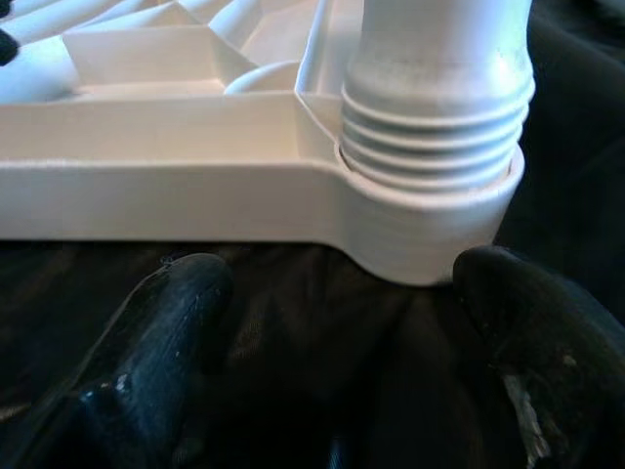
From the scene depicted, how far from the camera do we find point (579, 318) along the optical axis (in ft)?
0.20

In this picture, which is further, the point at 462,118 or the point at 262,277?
the point at 262,277

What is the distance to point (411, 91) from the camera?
0.278 ft

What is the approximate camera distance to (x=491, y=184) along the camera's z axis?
0.323ft

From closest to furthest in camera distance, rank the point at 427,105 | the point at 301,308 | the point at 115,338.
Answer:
the point at 115,338, the point at 427,105, the point at 301,308

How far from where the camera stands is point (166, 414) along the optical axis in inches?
2.53

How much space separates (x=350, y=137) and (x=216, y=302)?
5.3cm

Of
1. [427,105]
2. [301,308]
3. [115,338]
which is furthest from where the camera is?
[301,308]

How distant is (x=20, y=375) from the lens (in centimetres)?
10.7

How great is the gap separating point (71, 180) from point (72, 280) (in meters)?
0.03

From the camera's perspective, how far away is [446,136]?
0.09 meters

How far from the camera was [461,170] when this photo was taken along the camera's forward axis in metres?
0.09

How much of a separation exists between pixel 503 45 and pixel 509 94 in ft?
0.03

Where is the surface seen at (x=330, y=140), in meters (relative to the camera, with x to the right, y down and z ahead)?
(0.005, -0.026, 0.117)

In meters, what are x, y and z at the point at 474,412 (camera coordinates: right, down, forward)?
(0.038, 0.043, 0.092)

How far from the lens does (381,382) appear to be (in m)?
0.10

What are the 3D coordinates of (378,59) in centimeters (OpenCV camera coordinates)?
(1.4, -3.8, 8.8)

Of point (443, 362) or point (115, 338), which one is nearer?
point (115, 338)

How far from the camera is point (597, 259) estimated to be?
0.403 ft

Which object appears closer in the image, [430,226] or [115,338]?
[115,338]

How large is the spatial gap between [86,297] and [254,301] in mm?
55

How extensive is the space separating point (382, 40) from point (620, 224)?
0.10m

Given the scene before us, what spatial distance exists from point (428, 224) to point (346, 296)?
35mm
